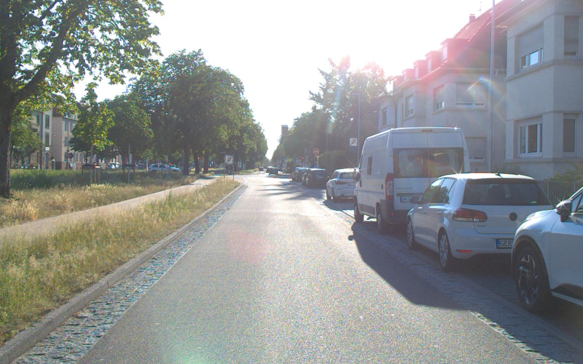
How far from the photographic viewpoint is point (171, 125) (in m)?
47.8

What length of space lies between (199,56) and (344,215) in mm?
38242

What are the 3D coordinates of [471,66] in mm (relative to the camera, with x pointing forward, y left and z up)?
(35498, -10450, 6433)

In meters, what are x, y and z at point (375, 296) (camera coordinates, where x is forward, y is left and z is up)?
(7.14, -0.98, -1.27)

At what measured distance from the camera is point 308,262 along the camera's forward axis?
9530 mm

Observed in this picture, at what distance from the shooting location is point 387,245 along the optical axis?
12.4m

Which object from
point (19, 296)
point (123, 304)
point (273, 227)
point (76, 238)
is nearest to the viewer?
point (19, 296)

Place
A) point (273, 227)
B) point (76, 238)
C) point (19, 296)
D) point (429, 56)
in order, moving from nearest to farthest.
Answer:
point (19, 296) < point (76, 238) < point (273, 227) < point (429, 56)

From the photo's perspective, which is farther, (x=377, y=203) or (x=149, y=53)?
(x=149, y=53)

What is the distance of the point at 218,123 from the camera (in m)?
57.5

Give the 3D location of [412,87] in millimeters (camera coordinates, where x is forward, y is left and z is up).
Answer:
(41270, -8172, 6102)

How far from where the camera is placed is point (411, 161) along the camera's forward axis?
1437 cm

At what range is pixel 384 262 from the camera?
994cm

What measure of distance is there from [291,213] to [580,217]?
14.9 metres

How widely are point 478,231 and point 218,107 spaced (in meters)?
52.3

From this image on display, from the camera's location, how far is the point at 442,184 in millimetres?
10495

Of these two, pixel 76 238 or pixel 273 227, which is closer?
pixel 76 238

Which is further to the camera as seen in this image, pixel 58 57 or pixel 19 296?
pixel 58 57

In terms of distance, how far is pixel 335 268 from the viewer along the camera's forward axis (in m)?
9.23

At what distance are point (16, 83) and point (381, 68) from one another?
54849 mm

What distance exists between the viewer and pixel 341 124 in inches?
3124

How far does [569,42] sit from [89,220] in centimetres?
1643

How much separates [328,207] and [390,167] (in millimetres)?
10788
